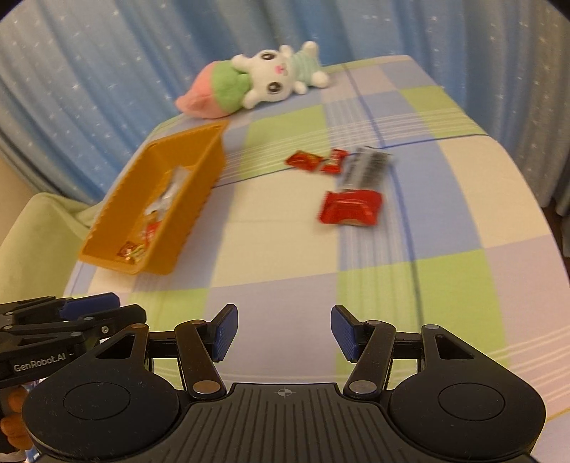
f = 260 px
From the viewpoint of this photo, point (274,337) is 9.2in away.
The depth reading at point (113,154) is 35.2in.
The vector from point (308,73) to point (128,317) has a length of 20.9in.
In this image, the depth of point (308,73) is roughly 18.3in.
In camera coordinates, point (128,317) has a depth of 6.6in.
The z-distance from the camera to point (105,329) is 5.6in.
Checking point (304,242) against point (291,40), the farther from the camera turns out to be point (291,40).
